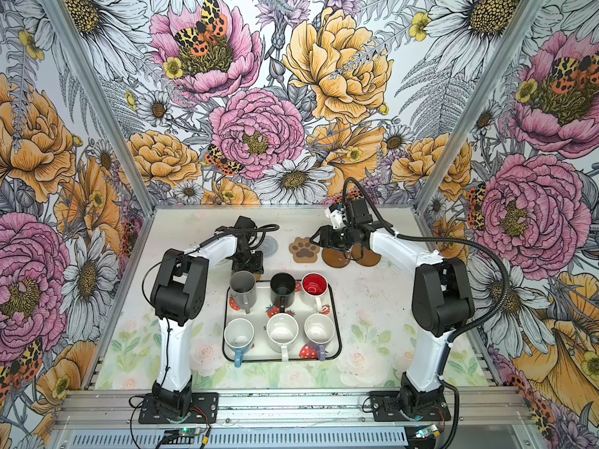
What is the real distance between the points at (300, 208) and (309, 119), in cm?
42.7
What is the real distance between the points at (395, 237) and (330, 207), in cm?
30.2
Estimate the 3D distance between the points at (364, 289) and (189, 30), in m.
0.959
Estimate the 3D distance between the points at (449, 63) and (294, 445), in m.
1.158
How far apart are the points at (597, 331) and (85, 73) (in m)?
1.427
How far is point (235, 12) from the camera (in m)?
0.766
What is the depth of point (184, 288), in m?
0.573
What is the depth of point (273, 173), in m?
1.161
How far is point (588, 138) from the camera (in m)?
0.614
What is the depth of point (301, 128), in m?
1.016
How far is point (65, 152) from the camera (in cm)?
78.3
